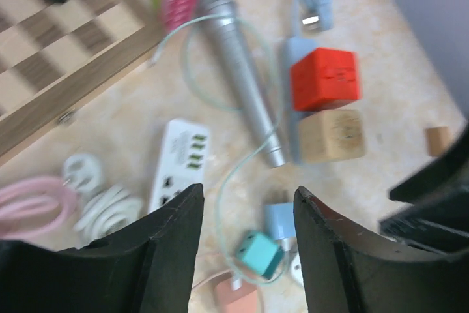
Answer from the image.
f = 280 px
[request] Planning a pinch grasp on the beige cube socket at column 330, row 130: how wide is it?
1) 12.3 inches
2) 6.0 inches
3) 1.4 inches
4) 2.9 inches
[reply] 4
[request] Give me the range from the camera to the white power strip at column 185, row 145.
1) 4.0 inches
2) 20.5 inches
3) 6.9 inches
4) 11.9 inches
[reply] 4
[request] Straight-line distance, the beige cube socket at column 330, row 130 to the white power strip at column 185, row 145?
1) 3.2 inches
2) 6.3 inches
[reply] 2
